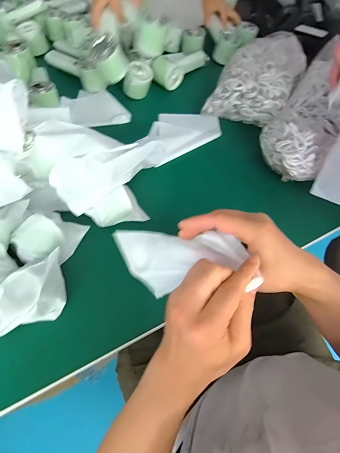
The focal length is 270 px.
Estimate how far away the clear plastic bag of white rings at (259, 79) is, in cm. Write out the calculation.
Edge pixels: (287, 32), (234, 121)
True size: about 25.8 cm
Size in the image = sqrt((287 - 234)^2 + (121 - 32)^2) = 104 px
Depth = focal length * true size / size in the image = 270 * 25.8 / 104 = 67.0 cm
